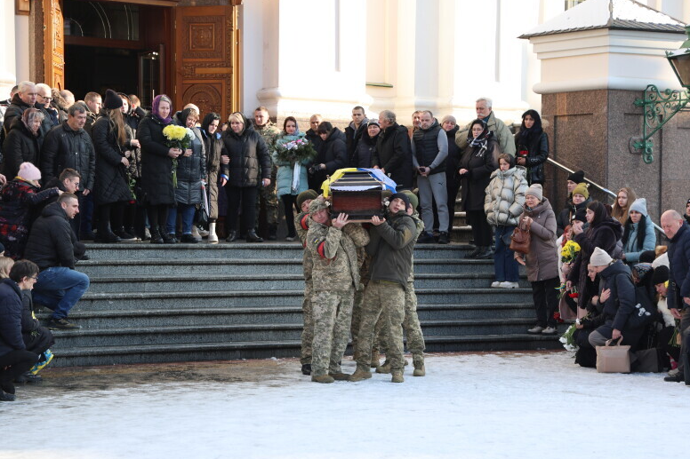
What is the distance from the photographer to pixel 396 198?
10.8 meters

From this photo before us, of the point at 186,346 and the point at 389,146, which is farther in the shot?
the point at 389,146

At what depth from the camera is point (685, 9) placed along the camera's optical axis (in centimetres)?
2221

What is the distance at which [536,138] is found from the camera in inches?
590

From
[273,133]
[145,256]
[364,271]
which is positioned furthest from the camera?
[273,133]

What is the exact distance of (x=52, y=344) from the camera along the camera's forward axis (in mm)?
10675

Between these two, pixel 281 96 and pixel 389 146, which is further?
pixel 281 96

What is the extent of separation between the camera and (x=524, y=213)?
13664 millimetres

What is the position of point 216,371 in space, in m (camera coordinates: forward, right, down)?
(11.10, -1.20, 1.33)

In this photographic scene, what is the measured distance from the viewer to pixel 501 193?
14.0 m

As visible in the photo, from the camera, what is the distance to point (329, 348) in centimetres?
1048

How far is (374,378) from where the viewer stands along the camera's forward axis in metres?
10.8

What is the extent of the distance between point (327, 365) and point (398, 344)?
681 millimetres

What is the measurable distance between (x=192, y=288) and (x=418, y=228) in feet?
10.0

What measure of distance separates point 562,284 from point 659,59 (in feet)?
13.9

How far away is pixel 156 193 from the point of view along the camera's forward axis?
13493 millimetres

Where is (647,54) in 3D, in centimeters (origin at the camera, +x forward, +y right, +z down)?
(1539, 391, -226)

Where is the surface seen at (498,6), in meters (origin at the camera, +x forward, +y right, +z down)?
(20.07, 2.58, -3.76)

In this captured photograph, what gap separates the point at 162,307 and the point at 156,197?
5.36 ft

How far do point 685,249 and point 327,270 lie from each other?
333cm

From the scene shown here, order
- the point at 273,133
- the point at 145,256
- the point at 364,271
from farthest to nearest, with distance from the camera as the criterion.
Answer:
the point at 273,133, the point at 145,256, the point at 364,271

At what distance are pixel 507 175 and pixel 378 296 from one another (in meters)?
3.91

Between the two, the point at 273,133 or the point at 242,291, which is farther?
the point at 273,133
